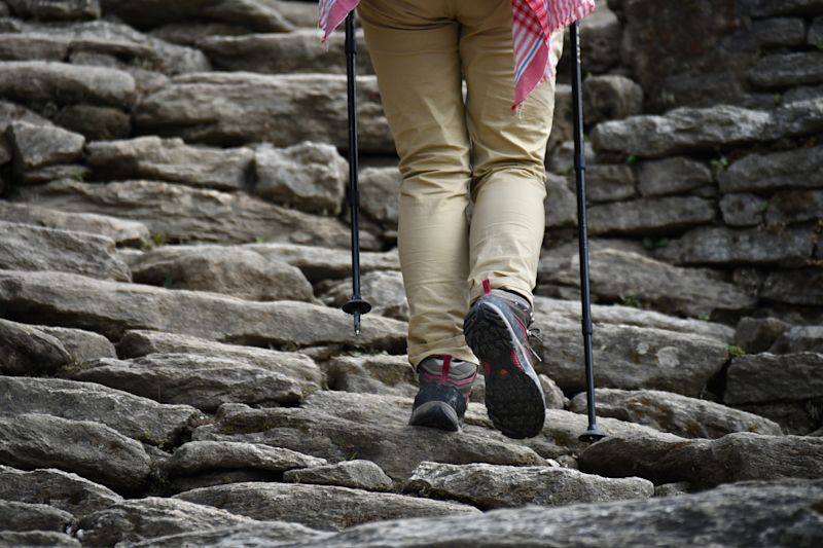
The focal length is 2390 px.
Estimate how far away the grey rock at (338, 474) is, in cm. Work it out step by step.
Endpoints: (284, 472), (393, 484)
True span: about 34.2 cm
Span in the image = sqrt((393 - 284)^2 + (484 - 472)^2) = 110 px
Depth = focal length * true span / span in the image = 2390 * 34.2 / 110 = 743.1 cm
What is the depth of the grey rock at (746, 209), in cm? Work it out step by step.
Endpoints: (718, 205), (767, 205)
True span: about 32.4 cm
Span in the image = 767 - 718 = 49 px
Depth = focal length * true span / span in the image = 2390 * 32.4 / 49 = 1580.3 cm
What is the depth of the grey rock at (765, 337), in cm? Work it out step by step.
Endpoints: (735, 327), (790, 328)
True span: about 30.4 cm
Span in the image = sqrt((790 - 735)^2 + (328 - 327)^2) = 55 px
Depth = focal length * true span / span in the image = 2390 * 30.4 / 55 = 1321.0 cm
